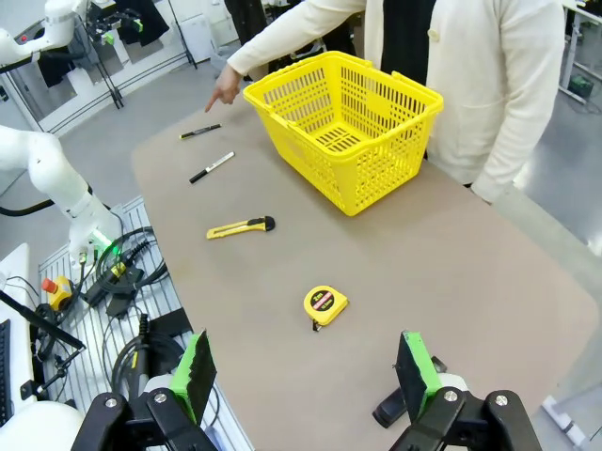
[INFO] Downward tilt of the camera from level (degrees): 49 degrees
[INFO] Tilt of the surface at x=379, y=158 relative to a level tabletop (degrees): 80 degrees
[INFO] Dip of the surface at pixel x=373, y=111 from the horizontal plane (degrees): 83 degrees
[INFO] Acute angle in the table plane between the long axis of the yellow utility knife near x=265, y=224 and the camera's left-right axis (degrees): 1 degree
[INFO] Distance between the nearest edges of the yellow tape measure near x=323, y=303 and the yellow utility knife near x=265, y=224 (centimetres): 17 centimetres
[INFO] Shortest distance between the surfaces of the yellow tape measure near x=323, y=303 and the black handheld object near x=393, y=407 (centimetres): 15 centimetres
